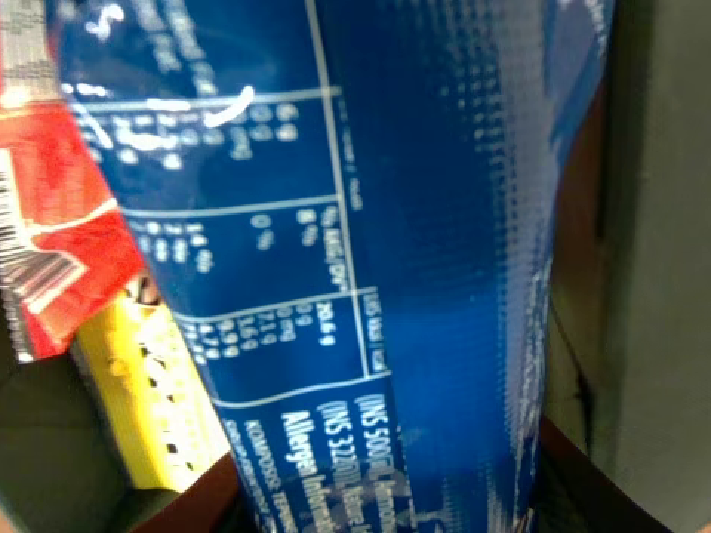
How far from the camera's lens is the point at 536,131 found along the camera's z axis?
2.03 inches

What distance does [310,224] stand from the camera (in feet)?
0.170

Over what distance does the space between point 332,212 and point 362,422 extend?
0.027 meters

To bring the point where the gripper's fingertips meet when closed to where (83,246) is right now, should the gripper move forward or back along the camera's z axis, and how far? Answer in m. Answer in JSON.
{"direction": "forward", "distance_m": 0.044}

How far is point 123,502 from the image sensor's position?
204mm

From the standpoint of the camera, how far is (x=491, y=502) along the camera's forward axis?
67 millimetres

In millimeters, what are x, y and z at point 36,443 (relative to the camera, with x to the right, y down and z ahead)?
(-105, 59, 169)

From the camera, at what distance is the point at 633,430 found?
0.113m

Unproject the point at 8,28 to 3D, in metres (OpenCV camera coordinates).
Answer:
(-0.083, -0.057, 0.123)

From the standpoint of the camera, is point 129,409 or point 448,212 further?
point 129,409

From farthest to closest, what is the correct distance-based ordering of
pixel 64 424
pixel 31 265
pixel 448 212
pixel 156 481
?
pixel 156 481
pixel 64 424
pixel 31 265
pixel 448 212

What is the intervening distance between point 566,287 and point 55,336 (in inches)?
5.55

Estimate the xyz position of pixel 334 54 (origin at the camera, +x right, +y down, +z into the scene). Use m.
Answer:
(-0.002, -0.020, 0.046)

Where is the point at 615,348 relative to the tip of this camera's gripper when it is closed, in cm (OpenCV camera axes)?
(4.9, -1.6, 0.6)

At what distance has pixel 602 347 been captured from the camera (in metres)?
0.102

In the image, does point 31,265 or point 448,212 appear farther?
point 31,265

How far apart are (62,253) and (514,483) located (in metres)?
0.129

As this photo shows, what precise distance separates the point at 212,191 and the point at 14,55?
0.357 ft

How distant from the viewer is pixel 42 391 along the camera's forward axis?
172mm

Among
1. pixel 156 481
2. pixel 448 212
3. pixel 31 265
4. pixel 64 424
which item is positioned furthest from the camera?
pixel 156 481

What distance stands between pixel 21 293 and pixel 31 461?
0.063 m

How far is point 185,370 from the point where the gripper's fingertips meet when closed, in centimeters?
10.5

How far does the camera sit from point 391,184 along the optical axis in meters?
0.051

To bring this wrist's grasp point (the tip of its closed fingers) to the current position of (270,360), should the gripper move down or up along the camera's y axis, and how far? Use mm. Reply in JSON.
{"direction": "up", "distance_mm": 23}

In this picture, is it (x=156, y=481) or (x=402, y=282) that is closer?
(x=402, y=282)

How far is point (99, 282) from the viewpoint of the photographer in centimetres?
14.6

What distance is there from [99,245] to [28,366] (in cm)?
6.1
